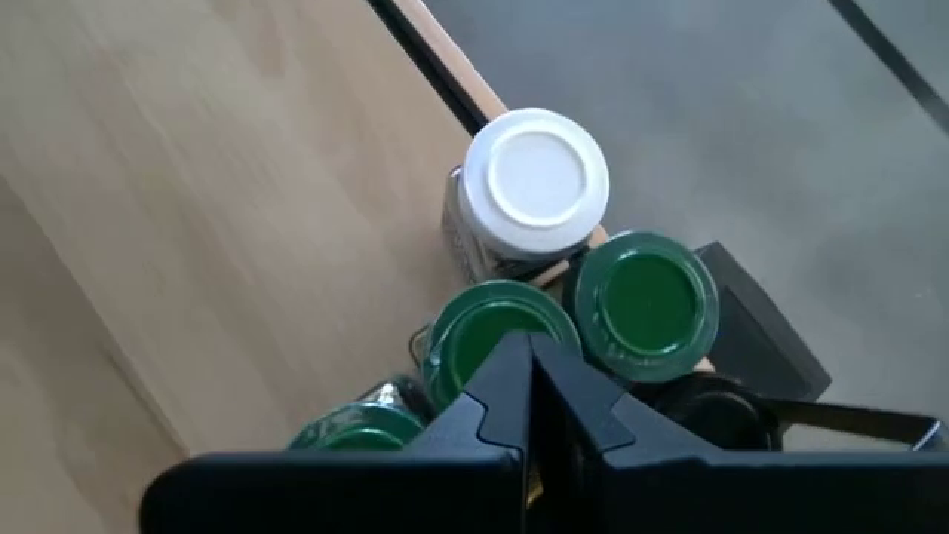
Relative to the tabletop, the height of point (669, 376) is 10.6cm.
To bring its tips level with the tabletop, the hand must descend 12.8cm.
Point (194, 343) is 0.0cm above the tabletop.
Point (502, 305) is 10.6cm above the tabletop.
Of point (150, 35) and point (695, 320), point (695, 320) is higher.
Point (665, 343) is 10.6cm above the tabletop.
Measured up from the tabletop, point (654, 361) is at 10.6cm.
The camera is 23.7cm above the tabletop.
